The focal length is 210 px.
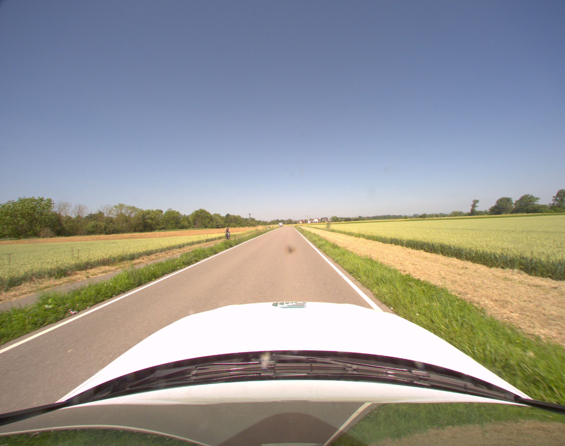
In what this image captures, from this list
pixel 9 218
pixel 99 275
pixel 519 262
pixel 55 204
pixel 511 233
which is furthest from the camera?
pixel 55 204

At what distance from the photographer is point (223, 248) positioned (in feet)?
45.3

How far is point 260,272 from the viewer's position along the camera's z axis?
260 inches

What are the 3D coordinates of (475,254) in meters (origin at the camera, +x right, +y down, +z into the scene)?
(8.24, 1.40, 9.20)

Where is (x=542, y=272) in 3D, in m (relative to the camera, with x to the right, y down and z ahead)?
(8.23, 1.60, 6.81)

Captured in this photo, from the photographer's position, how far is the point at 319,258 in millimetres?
8960

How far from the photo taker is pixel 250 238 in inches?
910

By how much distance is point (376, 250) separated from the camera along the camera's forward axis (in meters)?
12.8

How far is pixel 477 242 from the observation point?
37.3 ft

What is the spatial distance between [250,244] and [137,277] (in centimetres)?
1014

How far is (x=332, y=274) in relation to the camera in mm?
6198

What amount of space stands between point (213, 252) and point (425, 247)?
12.4 m

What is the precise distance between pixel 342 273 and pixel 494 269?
245 inches

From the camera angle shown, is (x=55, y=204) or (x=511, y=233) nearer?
(x=511, y=233)

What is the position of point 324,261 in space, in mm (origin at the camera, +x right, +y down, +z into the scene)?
(1453, 1524, 8184)

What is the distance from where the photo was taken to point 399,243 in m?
15.6

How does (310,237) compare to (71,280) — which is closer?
(71,280)

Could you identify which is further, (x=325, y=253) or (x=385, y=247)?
(x=385, y=247)

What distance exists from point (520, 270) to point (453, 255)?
3.16 m

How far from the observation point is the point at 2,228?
65127 mm

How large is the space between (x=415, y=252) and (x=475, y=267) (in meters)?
3.77

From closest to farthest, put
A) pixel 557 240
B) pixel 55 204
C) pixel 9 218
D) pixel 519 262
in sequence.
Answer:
pixel 519 262 < pixel 557 240 < pixel 9 218 < pixel 55 204

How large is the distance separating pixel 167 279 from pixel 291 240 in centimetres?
1225
